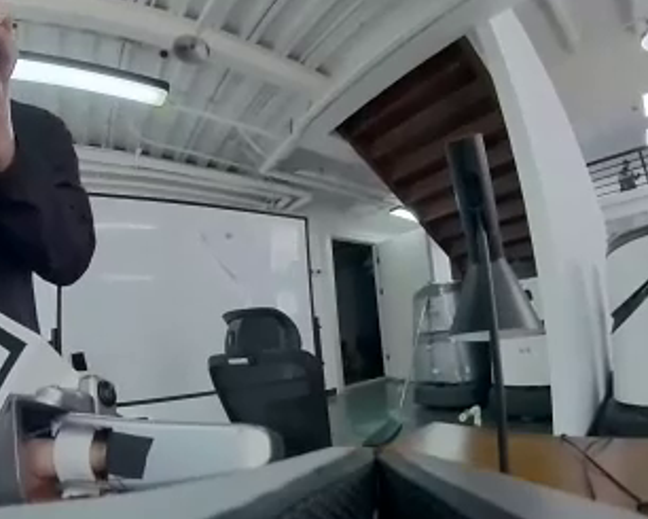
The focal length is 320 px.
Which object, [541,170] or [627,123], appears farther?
[627,123]

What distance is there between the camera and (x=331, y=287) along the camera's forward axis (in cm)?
417.7

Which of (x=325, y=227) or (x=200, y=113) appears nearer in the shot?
(x=200, y=113)

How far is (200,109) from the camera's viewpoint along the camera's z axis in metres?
2.58

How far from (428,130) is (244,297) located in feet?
6.21

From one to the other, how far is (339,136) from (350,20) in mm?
986

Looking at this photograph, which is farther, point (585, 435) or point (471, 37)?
point (471, 37)

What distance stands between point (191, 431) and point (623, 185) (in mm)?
7423

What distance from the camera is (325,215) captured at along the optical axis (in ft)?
14.30

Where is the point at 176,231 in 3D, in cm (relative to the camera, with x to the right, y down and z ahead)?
(-70.1, -13.7, 149.8)

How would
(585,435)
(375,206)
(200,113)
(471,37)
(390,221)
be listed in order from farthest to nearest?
1. (390,221)
2. (375,206)
3. (200,113)
4. (471,37)
5. (585,435)

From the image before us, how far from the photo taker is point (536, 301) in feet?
5.73

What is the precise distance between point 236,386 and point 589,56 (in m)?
6.50

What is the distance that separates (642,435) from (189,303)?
85.00 inches

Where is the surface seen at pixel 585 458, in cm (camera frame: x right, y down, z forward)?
(50.5, 38.9, 42.4)

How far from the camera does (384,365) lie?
14.194 feet

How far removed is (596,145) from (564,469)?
7340mm

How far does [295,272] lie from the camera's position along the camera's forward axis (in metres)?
1.80

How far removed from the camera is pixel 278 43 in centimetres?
201.0

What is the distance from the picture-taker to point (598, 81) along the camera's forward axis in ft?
13.25

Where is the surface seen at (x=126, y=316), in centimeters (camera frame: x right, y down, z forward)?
(-85.7, 22.7, 128.6)

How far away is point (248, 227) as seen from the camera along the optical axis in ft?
5.61

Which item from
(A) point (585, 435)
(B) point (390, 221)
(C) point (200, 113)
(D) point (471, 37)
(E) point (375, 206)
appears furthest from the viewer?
(B) point (390, 221)
